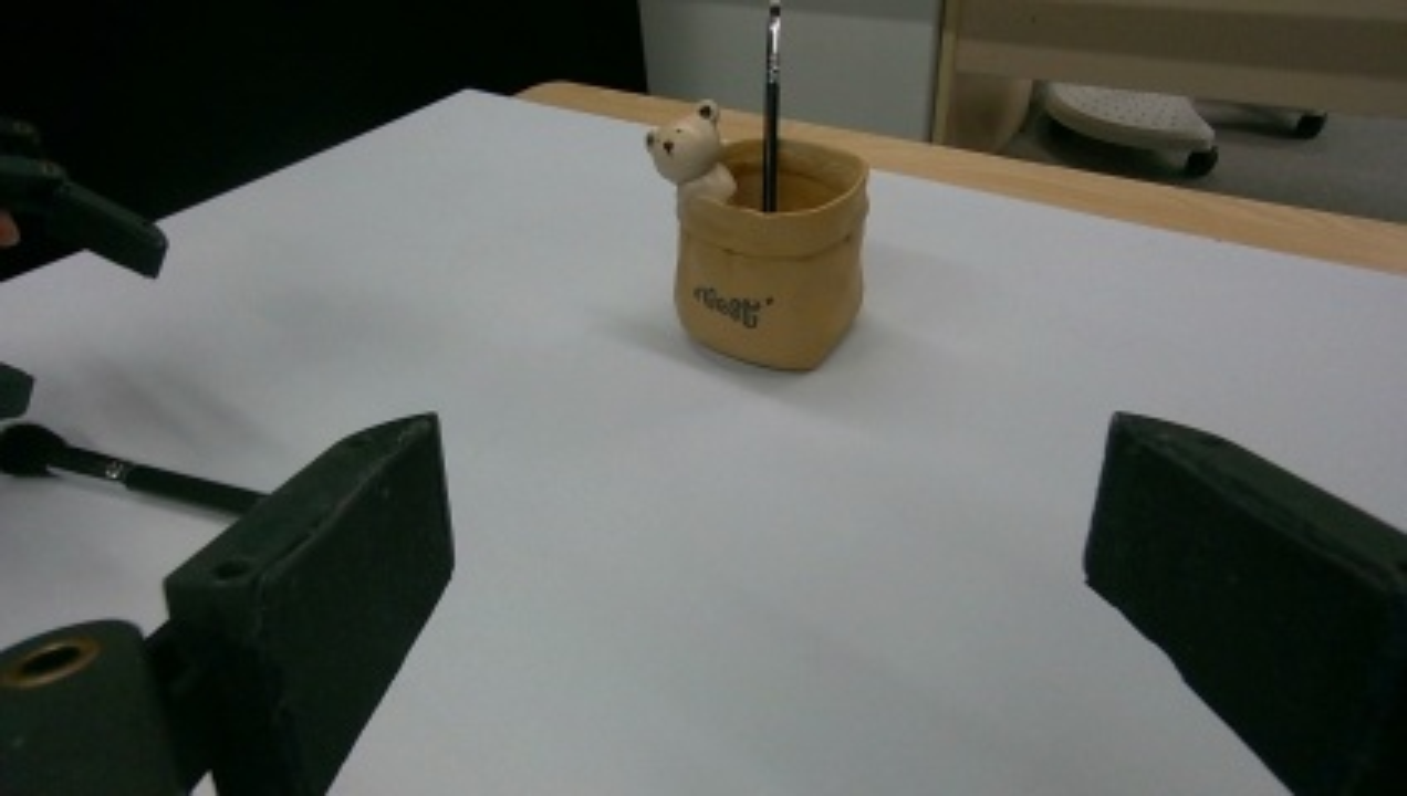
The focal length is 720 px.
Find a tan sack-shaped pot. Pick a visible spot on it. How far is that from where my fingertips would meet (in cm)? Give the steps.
Where the fingertips would meet: at (758, 439), depth ≈ 11.2 cm
Tan sack-shaped pot: at (768, 283), depth ≈ 28.4 cm
Forward = object depth - fingertip depth = 28.4 - 11.2 = 17.2 cm
Right of the fingertips ≈ 1.7 cm
Down from the fingertips ≈ -5.1 cm
Straight-line distance = sqrt(forward^2 + right^2 + down^2) = sqrt(17.2^2 + 1.7^2 + (-5.1)^2) = 18.0 cm
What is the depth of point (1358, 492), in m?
0.24
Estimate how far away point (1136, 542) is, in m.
0.09
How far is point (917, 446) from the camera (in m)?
0.28
